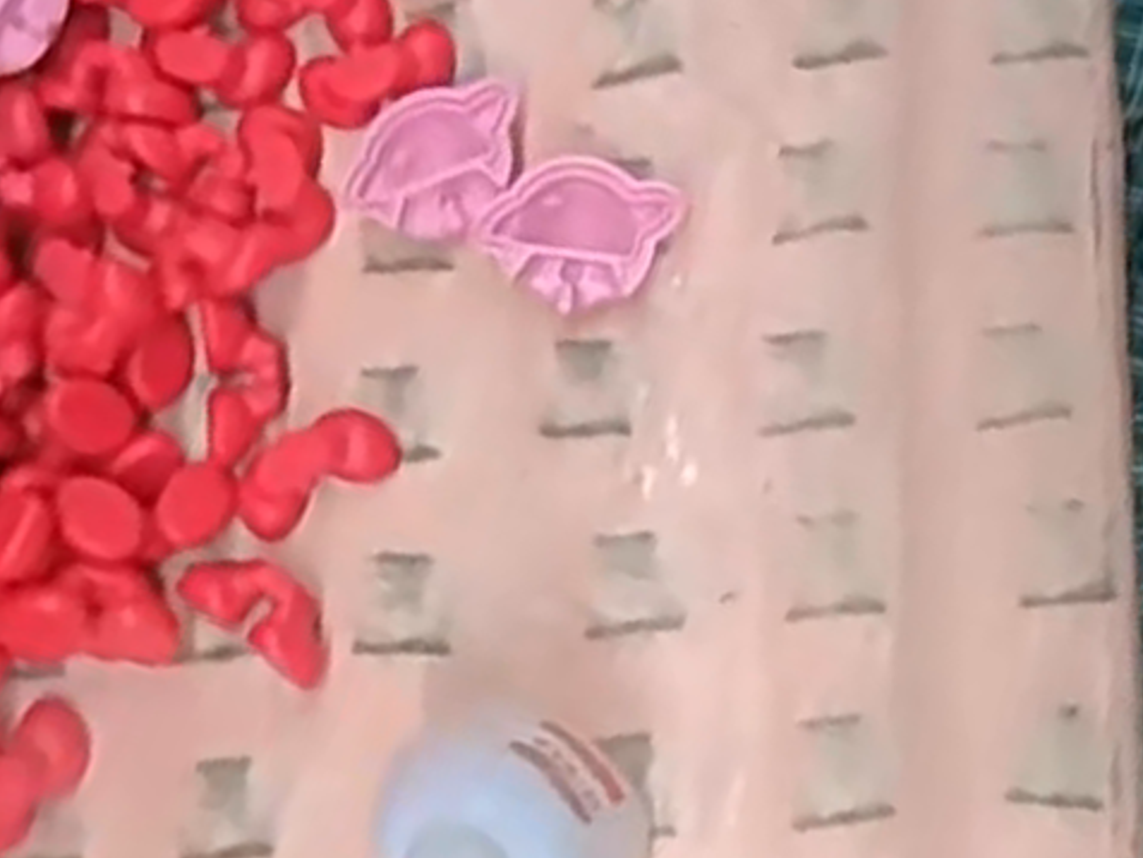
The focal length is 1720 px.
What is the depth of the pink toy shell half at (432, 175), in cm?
33.2
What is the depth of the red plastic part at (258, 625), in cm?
32.1
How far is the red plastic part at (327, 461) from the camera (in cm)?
32.5
